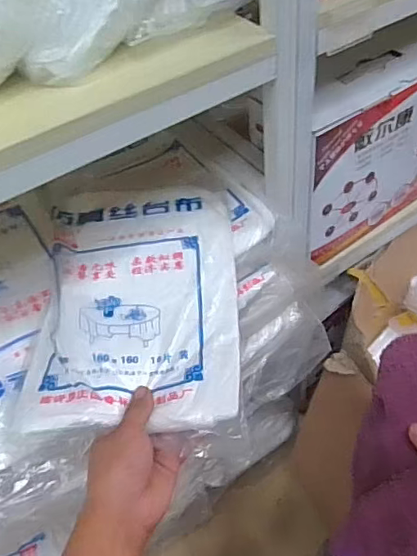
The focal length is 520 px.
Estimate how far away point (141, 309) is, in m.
0.564
